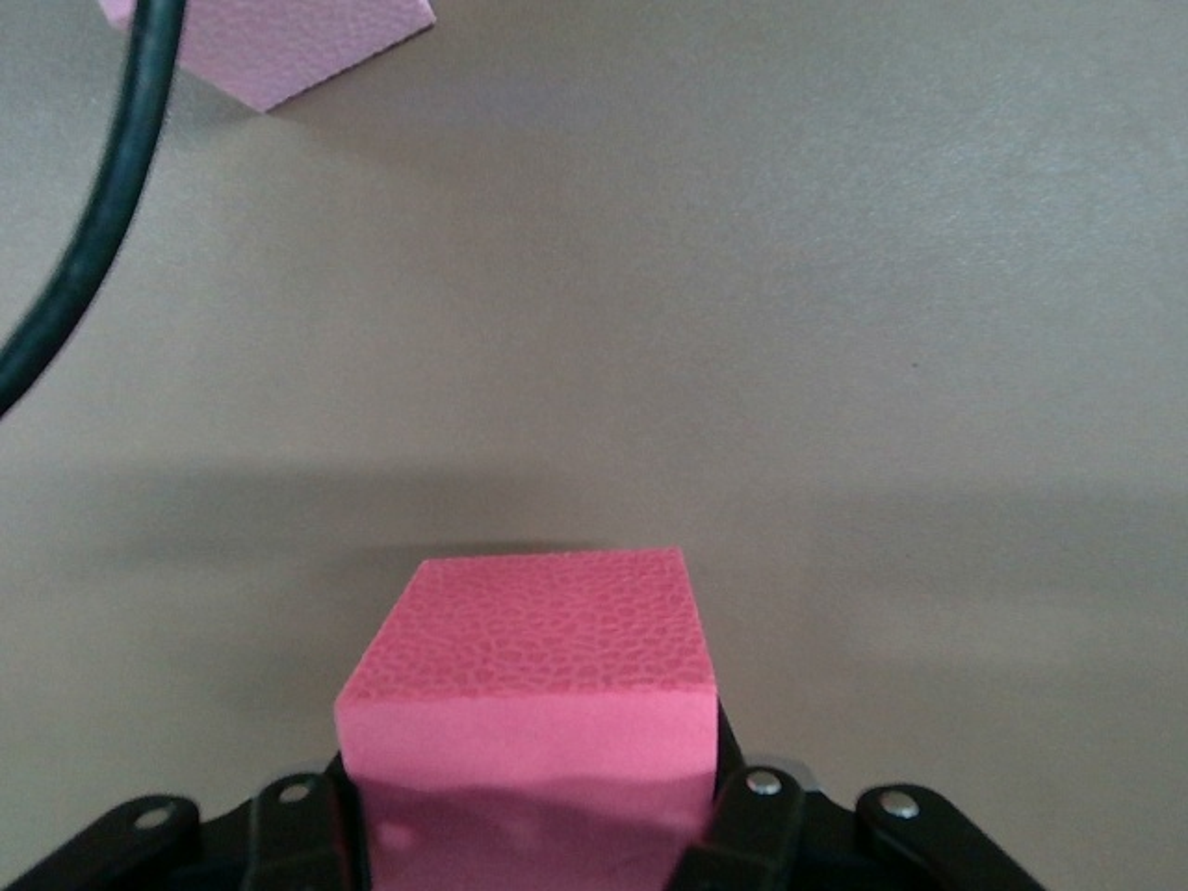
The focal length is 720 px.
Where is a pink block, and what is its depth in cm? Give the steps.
Location: (526, 713)
Opposite edges: (336, 720), (715, 720)
Apparent span = 715 − 336 = 379 px
True span ≈ 5.8 cm
Depth = focal length × true span / apparent span = 720 × 5.8 / 379 = 11.0 cm
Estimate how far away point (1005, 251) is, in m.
0.203
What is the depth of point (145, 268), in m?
0.217
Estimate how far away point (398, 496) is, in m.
0.223
